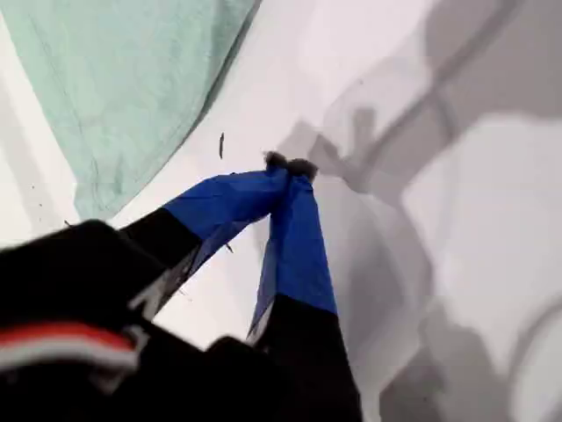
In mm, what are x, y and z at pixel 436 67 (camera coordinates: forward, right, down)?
(145, 53, -48)

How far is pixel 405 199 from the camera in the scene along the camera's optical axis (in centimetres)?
16.2

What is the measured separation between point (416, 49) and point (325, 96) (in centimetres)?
3.7

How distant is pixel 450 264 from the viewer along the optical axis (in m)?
0.160

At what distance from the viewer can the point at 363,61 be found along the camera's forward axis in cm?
15.7

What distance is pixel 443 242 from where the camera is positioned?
159mm

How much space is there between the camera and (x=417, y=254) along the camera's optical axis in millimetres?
166

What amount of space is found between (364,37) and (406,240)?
0.077 m

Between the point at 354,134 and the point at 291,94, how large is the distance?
0.032 m

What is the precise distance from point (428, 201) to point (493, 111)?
3.7 centimetres

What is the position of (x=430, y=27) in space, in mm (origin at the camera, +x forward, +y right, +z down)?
(144, 50, -61)

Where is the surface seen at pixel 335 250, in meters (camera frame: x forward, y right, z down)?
(0.183, 0.025, 0.017)

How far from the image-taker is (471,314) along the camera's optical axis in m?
0.161

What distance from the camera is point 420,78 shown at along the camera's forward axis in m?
0.149

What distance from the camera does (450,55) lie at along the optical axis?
5.62 inches

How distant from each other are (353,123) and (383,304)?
0.075m

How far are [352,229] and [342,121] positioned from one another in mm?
44

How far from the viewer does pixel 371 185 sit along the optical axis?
0.549 feet
